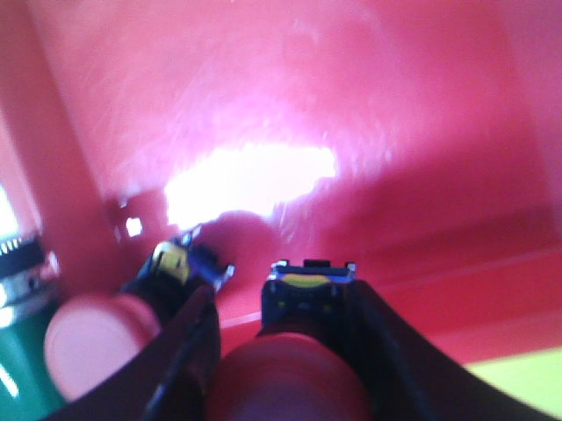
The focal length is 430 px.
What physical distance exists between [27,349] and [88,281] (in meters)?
0.041

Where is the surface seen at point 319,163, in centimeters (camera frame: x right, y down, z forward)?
(1.8, -1.6, 18.7)

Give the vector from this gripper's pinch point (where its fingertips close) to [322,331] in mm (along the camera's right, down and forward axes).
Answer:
(9, 3, 0)

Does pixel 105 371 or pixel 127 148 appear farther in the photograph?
pixel 127 148

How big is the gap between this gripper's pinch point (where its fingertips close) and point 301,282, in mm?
15

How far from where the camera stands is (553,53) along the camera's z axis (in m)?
0.163

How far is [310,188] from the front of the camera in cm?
19.0

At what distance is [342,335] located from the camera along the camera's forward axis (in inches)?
4.62

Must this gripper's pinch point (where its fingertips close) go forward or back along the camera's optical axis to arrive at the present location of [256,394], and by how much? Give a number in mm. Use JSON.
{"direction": "back", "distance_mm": 28}

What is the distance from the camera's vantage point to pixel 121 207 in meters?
0.208

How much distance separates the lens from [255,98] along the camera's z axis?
0.188m

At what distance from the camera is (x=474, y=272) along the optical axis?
0.593 feet

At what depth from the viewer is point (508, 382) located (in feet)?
0.624

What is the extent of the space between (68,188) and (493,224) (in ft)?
0.606

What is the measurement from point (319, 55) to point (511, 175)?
91 millimetres

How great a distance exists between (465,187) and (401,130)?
35 mm

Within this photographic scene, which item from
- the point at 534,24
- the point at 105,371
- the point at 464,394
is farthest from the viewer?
the point at 534,24

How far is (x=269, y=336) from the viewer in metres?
0.098

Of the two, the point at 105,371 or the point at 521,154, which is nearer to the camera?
the point at 105,371

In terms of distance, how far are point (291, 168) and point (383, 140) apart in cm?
4.0

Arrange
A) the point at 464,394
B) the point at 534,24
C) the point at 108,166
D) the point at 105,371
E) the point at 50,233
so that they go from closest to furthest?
the point at 464,394 < the point at 105,371 < the point at 534,24 < the point at 50,233 < the point at 108,166

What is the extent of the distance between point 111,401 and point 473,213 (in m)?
0.156

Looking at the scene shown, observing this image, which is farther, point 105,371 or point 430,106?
point 430,106

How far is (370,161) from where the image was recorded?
0.183 metres

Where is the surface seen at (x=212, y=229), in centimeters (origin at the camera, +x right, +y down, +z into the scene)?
(-3.1, 1.4, 20.2)

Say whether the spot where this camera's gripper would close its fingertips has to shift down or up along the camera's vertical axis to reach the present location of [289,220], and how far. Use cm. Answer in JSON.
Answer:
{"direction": "up", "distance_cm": 2.3}

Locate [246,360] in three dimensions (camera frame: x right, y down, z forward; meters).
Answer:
(-0.007, 0.034, 0.093)
